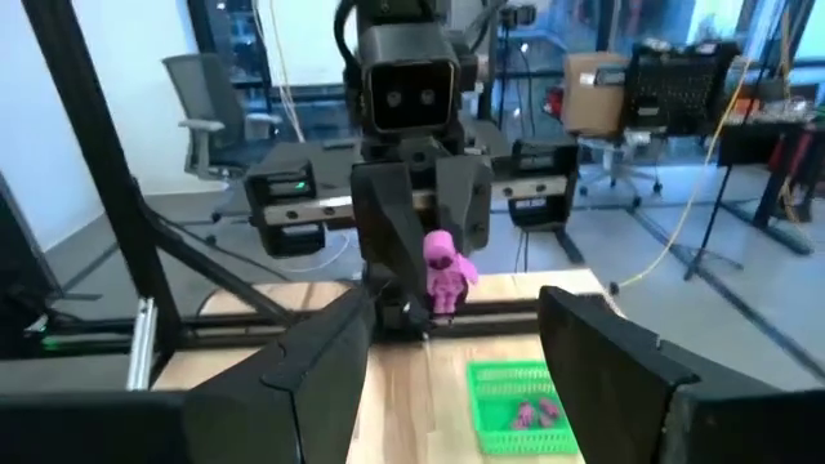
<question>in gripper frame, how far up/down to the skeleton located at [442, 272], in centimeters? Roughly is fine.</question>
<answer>2 cm down</answer>
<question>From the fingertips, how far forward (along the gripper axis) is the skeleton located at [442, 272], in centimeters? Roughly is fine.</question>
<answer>~6 cm</answer>
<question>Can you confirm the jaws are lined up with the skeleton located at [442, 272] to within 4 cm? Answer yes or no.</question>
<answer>yes</answer>
